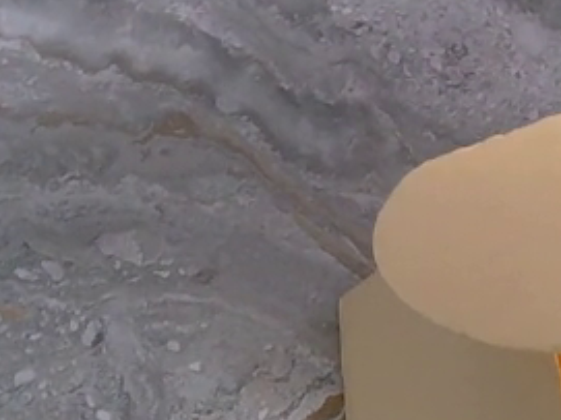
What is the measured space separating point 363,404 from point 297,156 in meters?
0.07

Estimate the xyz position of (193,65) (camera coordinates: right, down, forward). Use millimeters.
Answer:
(-22, -38, 217)

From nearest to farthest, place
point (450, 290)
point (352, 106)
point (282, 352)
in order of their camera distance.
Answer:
point (450, 290), point (282, 352), point (352, 106)

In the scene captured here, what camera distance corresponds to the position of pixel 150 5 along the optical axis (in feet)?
0.72

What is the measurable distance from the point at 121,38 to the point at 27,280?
0.216 feet

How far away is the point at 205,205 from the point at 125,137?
0.085ft

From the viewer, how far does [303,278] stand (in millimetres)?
205

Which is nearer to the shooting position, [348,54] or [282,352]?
[282,352]

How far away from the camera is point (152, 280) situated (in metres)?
0.20

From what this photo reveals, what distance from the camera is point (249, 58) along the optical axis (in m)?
0.22

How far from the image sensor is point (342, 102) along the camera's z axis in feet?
0.73

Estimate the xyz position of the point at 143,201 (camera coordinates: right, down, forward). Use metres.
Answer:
(-0.032, -0.002, 0.203)

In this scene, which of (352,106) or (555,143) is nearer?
(555,143)

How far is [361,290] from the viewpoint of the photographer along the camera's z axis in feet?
0.63

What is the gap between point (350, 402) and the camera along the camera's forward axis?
192 millimetres

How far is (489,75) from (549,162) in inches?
5.31

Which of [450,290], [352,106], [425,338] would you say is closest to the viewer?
[450,290]

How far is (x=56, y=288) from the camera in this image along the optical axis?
0.19 metres

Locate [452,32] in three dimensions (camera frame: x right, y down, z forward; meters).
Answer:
(0.052, -0.053, 0.238)

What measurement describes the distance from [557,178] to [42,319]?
12.5 centimetres

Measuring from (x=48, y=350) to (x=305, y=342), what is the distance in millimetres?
58

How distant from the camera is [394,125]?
22.4 centimetres

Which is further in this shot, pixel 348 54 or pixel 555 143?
pixel 348 54
